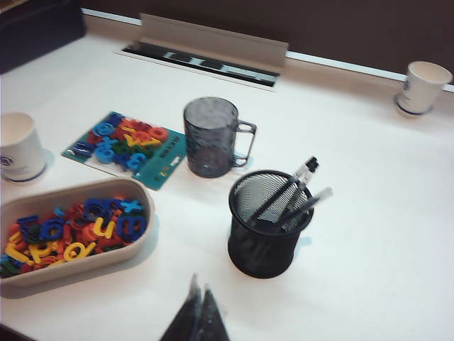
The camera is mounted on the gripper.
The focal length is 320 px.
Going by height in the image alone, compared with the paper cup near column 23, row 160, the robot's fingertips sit lower.
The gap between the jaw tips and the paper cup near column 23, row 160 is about 431 mm.
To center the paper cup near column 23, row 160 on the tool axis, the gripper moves 274 mm to the left and 133 mm down.
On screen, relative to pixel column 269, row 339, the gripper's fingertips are higher.
